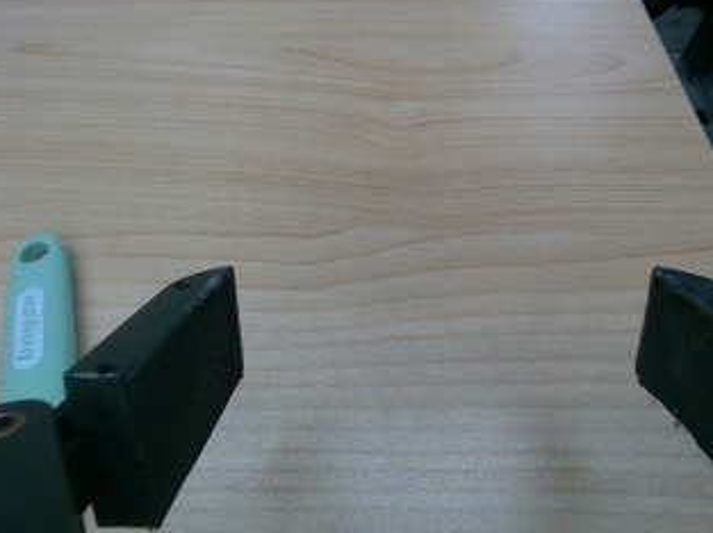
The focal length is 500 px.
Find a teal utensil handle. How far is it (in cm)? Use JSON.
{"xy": [37, 356], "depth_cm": 12.2}
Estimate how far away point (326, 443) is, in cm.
12.0
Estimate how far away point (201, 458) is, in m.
0.12
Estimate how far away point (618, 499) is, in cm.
11.2
